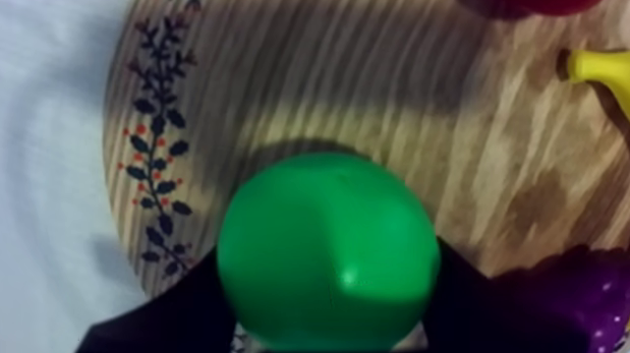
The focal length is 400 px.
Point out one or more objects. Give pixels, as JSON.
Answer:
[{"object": "pear", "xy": [325, 249]}]

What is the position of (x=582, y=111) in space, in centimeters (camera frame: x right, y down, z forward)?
(11.5, -2.8, 13.9)

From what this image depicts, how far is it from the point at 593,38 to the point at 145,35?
17.6cm

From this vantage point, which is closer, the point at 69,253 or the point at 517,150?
the point at 517,150

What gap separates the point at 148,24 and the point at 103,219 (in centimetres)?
9.0

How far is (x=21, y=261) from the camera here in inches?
6.67

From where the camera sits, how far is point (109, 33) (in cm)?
13.1

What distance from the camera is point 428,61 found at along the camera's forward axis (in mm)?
134

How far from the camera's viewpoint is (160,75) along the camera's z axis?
0.126 meters

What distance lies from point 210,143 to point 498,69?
11.1 centimetres

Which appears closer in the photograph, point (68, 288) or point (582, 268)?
point (582, 268)

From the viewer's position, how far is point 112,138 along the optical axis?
0.132m

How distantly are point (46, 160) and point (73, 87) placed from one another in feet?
0.126

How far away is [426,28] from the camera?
0.427 feet

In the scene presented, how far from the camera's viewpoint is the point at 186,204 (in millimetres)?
144

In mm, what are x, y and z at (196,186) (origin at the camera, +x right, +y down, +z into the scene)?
(-44, 4, 142)

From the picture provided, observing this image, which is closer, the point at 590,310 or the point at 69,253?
the point at 590,310

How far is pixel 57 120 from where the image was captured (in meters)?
0.143
